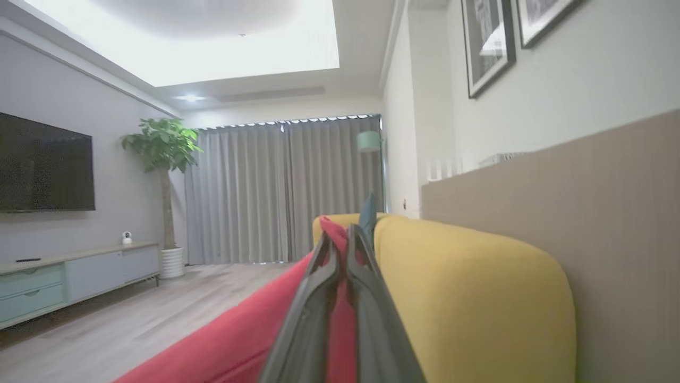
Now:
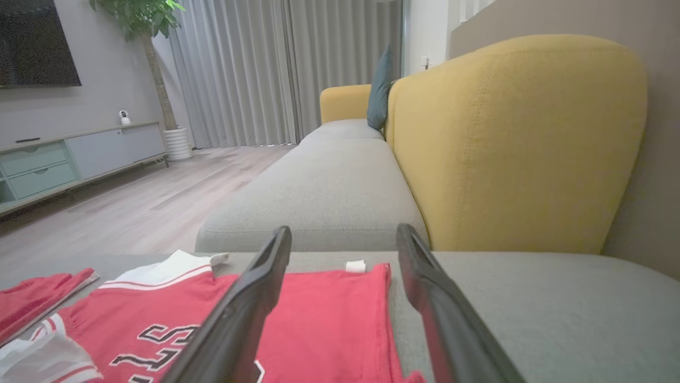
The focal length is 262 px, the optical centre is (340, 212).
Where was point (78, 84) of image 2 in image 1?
[93, 208]
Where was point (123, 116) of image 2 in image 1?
[126, 236]
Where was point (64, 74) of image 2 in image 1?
[82, 200]
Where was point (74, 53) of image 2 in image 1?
[96, 182]
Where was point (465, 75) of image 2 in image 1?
[431, 268]
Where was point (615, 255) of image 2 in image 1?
out of view
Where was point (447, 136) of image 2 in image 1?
[423, 314]
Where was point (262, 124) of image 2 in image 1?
[257, 243]
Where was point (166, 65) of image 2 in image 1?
[176, 191]
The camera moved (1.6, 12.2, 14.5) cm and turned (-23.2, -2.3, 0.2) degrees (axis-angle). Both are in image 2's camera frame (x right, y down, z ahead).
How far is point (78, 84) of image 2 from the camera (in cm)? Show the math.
In image 1: (93, 208)
Lens distortion: too large to triangulate
Depth ≈ 217.0 cm
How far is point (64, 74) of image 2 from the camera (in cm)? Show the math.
In image 1: (82, 200)
Lens distortion: too large to triangulate
Depth ≈ 205.3 cm
